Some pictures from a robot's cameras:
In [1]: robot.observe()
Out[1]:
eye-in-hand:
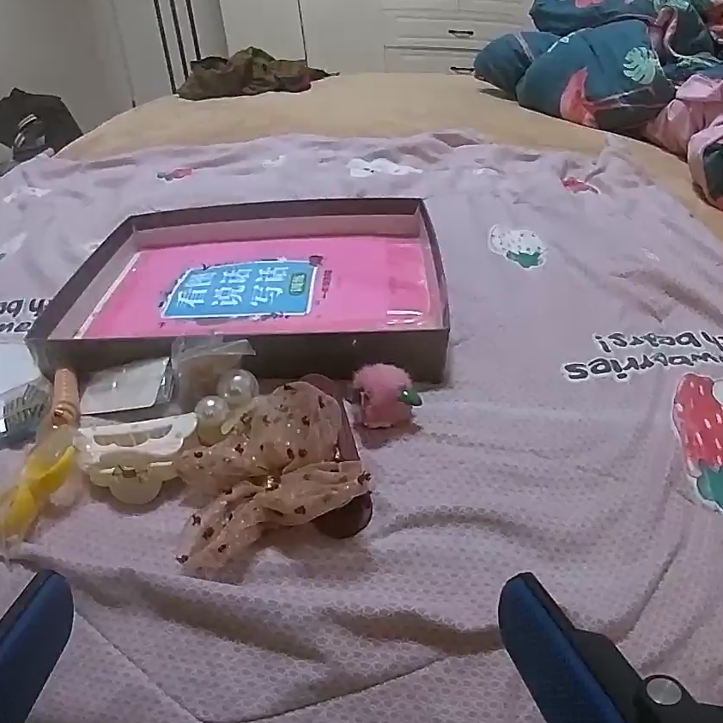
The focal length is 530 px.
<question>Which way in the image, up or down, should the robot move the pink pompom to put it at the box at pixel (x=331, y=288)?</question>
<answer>up</answer>
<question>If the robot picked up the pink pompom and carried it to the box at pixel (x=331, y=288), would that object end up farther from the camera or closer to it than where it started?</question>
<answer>farther</answer>
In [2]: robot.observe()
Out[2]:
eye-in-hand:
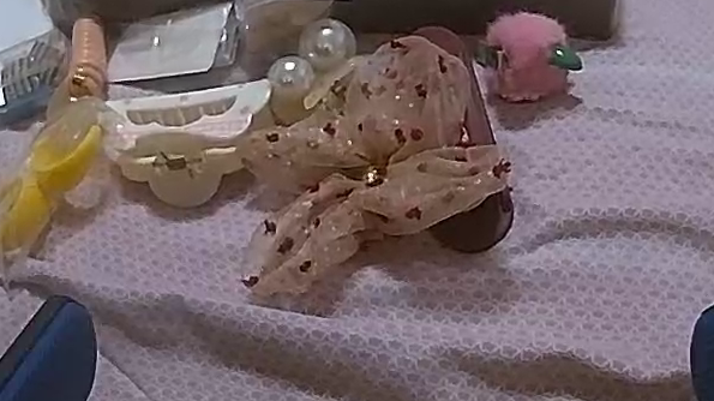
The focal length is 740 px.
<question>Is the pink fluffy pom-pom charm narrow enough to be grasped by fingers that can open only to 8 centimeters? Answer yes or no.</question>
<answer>Yes</answer>
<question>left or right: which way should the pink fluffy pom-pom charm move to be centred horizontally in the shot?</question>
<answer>left</answer>
